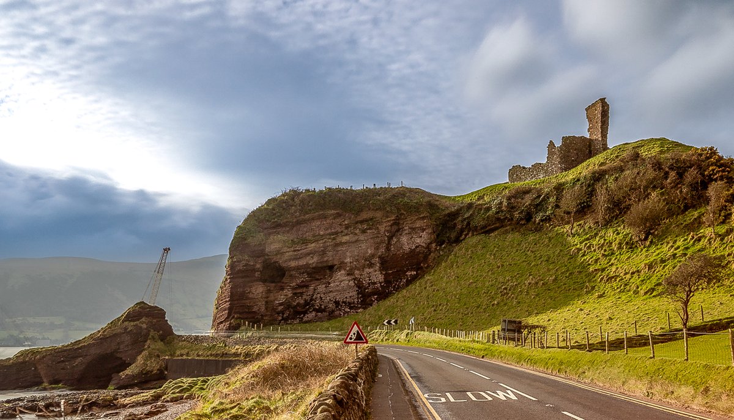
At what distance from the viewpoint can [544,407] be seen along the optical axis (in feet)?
43.5

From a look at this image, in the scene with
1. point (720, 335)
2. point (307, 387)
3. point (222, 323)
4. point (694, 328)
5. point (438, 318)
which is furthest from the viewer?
point (222, 323)

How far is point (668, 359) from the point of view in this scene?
51.1 feet

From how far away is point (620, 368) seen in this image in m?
17.2

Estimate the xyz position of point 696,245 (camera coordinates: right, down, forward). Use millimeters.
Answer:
(33698, 3661, 47094)

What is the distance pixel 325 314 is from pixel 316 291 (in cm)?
447

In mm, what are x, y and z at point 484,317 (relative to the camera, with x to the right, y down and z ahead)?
(14711, 13482, 57812)

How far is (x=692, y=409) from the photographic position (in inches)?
496

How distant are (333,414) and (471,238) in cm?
7370

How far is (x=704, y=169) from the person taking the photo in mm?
55312

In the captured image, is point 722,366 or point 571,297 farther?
point 571,297

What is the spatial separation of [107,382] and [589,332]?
56497 mm

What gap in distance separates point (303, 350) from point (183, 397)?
17.7 m

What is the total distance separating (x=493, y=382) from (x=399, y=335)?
43.3 meters

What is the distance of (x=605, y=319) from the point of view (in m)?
41.4

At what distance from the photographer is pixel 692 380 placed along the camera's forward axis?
13422 mm

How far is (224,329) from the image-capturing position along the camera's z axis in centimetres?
7494

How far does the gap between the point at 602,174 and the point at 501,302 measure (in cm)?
2583

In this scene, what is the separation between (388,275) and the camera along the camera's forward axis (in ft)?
261

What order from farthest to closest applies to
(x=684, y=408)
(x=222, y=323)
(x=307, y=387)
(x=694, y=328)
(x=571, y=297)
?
1. (x=222, y=323)
2. (x=571, y=297)
3. (x=694, y=328)
4. (x=307, y=387)
5. (x=684, y=408)

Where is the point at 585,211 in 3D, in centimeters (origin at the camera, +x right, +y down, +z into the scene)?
(3180, 22, 6694)

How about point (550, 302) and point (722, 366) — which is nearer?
point (722, 366)

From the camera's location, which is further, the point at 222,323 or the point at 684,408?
the point at 222,323
